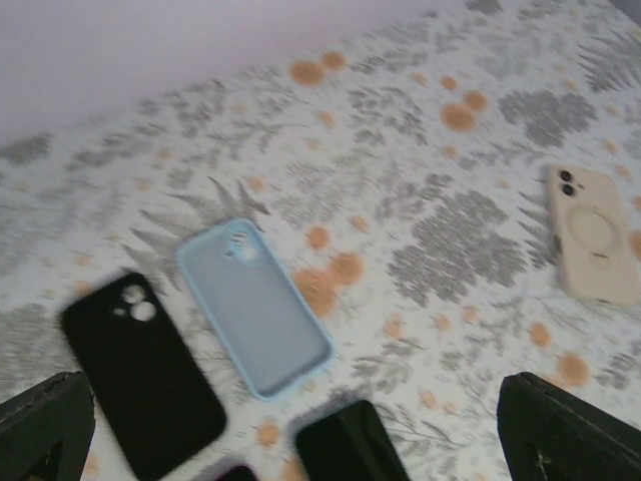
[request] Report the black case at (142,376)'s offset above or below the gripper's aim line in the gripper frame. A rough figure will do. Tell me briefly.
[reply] The gripper should go 16 cm down.
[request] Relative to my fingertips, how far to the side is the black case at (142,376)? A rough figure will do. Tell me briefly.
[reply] For the black case at (142,376): 12 cm left.
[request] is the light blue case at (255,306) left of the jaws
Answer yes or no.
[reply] yes
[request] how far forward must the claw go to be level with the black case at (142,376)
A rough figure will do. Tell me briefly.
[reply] Close to 18 cm.
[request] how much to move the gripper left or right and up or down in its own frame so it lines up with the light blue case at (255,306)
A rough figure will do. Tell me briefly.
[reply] Go 3 cm left and 14 cm down.
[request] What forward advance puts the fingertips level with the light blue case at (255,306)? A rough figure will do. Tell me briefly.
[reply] Close to 24 cm.
